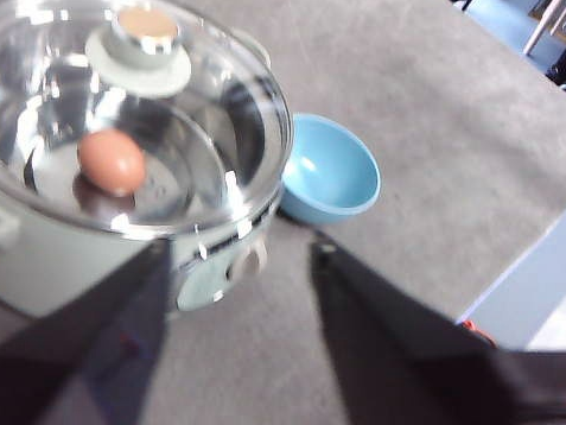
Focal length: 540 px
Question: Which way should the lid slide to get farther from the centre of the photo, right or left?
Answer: left

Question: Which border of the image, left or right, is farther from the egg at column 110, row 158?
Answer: right

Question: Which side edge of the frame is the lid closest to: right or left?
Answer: left

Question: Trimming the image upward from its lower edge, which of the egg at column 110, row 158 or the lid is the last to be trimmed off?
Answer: the lid

